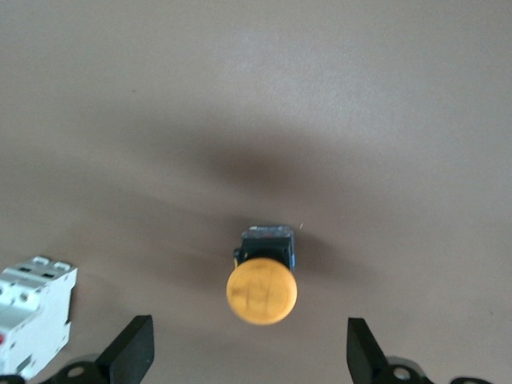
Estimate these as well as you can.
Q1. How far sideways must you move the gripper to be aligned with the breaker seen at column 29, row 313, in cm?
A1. 15.5 left

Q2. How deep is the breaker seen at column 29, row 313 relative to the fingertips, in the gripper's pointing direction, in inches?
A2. 2.3

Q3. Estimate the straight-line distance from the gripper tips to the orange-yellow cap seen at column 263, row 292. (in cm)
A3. 2.1

